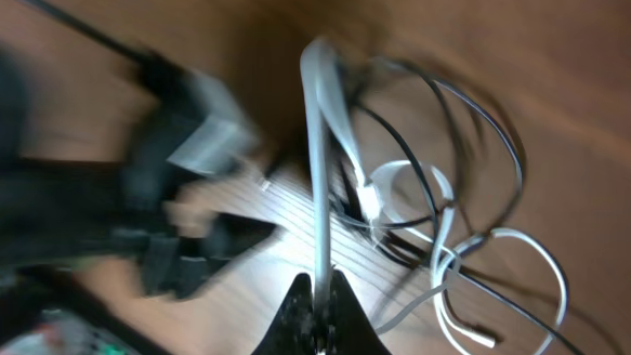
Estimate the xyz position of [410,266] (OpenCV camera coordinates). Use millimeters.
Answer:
(81, 76, 299)

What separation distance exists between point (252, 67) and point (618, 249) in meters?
0.314

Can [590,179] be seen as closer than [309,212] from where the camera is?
Yes

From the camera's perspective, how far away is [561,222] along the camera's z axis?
0.258 m

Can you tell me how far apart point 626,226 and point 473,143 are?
0.117m

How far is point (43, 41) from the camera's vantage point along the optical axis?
0.379m

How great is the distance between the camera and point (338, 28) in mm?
280

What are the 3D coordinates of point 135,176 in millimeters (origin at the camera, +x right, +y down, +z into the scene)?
(-103, 0, 199)

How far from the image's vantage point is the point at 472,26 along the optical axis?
25.2 centimetres

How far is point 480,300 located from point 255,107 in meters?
0.250

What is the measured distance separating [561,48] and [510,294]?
7.30 inches

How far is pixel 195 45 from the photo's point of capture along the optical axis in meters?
0.322

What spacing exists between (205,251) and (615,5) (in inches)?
11.82

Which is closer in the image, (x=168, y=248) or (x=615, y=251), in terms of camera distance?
(x=168, y=248)

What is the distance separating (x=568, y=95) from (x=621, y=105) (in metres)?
0.031

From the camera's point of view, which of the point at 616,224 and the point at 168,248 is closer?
the point at 168,248

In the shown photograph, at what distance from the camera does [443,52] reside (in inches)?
10.25

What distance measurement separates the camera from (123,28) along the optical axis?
34.3 cm

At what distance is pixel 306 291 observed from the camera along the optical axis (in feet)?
0.262

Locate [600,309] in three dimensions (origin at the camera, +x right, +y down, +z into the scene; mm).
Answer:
(211, 98, 261)

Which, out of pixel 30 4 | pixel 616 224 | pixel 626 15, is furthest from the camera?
pixel 30 4

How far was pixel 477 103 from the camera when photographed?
26.0cm

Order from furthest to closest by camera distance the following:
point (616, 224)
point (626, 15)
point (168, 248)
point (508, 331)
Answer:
point (508, 331)
point (616, 224)
point (626, 15)
point (168, 248)
